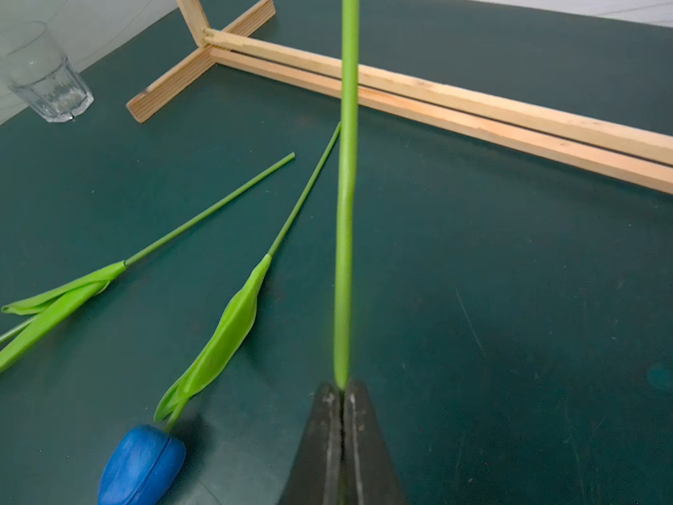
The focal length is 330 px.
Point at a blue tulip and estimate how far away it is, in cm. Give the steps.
Position in the image: (144, 464)
Endpoints: (108, 460), (167, 490)
Size in the image = sqrt((167 - 108)^2 + (490 - 460)^2) = 66 px
Physical size ≈ 3.5 cm
Distance = focal length * physical size / size in the image = 330 * 3.5 / 66 = 17.5 cm
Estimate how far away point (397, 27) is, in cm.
47.3
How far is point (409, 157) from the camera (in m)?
0.322
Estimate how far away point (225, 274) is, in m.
0.274
